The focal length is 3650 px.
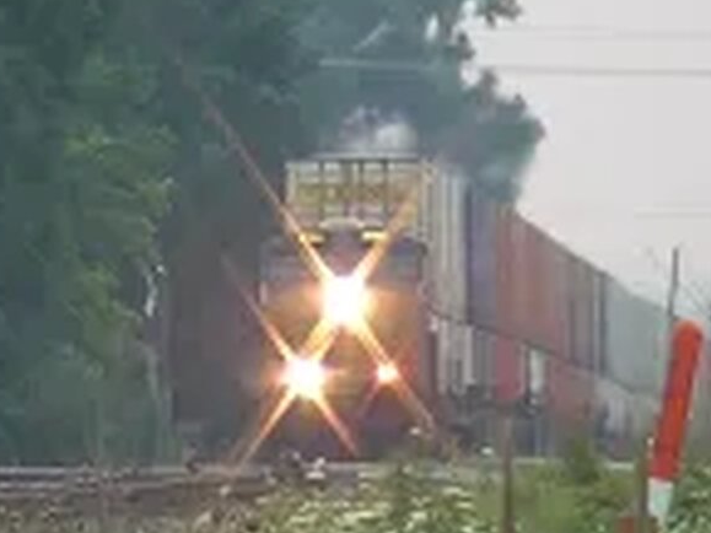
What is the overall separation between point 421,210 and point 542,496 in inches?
1101

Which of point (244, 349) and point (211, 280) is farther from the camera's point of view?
point (211, 280)

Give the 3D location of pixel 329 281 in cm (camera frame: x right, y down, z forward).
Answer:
(-33, 20, 4662)

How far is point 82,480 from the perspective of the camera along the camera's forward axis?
877 inches

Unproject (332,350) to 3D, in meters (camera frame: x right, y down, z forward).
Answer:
(-0.30, 1.10, 47.64)

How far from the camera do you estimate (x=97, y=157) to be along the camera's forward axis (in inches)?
2422

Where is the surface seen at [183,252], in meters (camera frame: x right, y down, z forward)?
(-3.29, -0.27, 69.87)

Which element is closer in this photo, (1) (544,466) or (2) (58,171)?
(1) (544,466)

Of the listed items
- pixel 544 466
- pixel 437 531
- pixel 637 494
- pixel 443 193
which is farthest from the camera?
pixel 443 193

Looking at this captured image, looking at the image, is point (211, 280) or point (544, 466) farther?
point (211, 280)

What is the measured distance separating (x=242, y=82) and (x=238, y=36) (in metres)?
1.11

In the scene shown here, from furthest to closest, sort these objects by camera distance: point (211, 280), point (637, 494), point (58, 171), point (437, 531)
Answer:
point (211, 280)
point (58, 171)
point (437, 531)
point (637, 494)

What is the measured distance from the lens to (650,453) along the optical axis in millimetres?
11850

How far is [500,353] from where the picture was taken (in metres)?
52.3

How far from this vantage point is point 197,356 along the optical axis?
6766cm

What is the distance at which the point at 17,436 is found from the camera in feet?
182

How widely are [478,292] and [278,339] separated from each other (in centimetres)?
501

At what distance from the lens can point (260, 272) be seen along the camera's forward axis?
4793 cm

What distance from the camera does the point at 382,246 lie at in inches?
1819

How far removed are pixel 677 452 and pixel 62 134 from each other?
48503mm

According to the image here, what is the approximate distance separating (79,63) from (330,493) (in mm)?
37525

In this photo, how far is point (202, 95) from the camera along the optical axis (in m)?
71.3

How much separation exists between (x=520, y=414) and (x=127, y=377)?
8779mm
